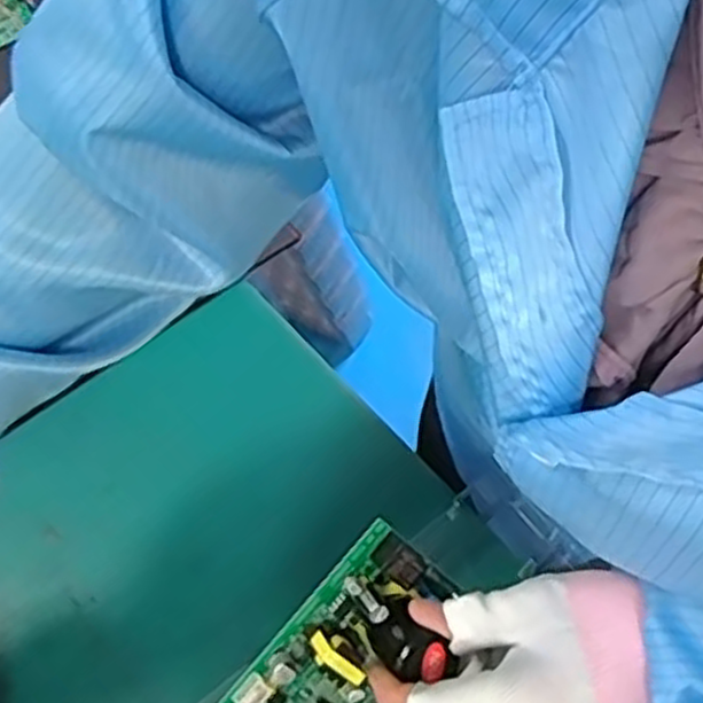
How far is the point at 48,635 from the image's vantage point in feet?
1.808

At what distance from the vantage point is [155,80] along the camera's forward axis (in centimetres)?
30.4

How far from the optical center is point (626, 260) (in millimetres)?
238

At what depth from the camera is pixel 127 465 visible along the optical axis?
2.049 ft

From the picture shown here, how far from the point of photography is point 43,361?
397mm

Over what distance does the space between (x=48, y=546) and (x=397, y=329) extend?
2.775 ft

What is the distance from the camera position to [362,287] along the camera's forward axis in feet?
4.444

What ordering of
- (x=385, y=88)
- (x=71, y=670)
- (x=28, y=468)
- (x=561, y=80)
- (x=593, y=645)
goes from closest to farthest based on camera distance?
(x=561, y=80)
(x=385, y=88)
(x=593, y=645)
(x=71, y=670)
(x=28, y=468)

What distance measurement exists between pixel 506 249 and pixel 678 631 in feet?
0.578

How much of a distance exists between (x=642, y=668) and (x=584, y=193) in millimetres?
209

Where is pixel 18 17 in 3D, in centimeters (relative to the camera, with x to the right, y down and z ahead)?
(-31.1, -31.6, 83.4)

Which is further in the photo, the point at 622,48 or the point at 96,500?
the point at 96,500

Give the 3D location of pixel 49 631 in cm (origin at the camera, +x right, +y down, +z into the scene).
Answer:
(-18.0, 16.8, 55.3)

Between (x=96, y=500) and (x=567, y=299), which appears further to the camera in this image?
(x=96, y=500)

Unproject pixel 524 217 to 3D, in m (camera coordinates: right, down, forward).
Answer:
(0.050, -0.039, 0.243)

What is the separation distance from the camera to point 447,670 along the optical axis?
0.371 meters

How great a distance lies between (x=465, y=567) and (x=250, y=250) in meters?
0.263

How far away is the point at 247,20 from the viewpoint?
295mm

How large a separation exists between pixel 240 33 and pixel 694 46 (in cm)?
16.6

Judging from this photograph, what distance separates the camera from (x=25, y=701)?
530 mm

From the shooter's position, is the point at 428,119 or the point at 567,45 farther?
the point at 428,119

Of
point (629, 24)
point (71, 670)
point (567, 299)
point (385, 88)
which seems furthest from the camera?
point (71, 670)

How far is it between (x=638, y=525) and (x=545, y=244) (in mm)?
106
